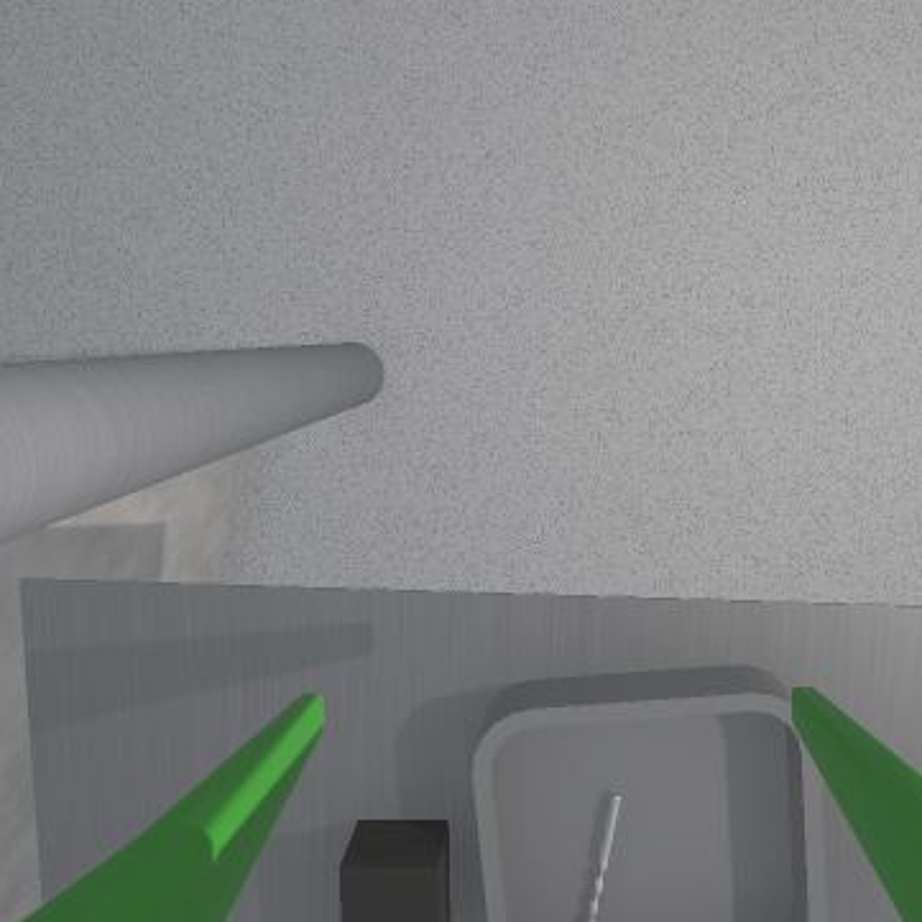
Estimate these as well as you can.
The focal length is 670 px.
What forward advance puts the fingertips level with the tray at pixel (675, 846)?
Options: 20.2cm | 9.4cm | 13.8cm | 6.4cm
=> 6.4cm
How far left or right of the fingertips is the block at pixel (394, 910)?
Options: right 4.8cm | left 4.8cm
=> left 4.8cm
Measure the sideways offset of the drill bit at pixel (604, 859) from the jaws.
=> Right 1.6cm.
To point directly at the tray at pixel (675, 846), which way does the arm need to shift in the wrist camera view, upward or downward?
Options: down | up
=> down
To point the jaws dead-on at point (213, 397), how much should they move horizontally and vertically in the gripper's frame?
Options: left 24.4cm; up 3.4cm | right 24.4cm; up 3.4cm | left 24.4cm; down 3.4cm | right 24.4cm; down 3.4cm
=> left 24.4cm; up 3.4cm
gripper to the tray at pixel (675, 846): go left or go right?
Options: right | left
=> right
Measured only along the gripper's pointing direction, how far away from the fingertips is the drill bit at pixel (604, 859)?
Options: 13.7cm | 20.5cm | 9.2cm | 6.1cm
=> 6.1cm
